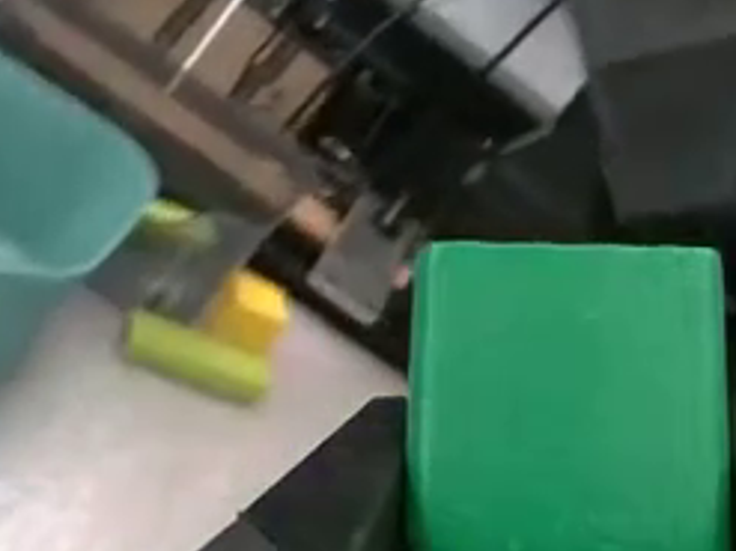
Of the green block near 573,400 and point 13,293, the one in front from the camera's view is the green block near 573,400.
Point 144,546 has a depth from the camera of 377 millimeters.
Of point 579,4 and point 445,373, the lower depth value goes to point 445,373.
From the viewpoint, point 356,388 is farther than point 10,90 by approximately 116 millimeters.
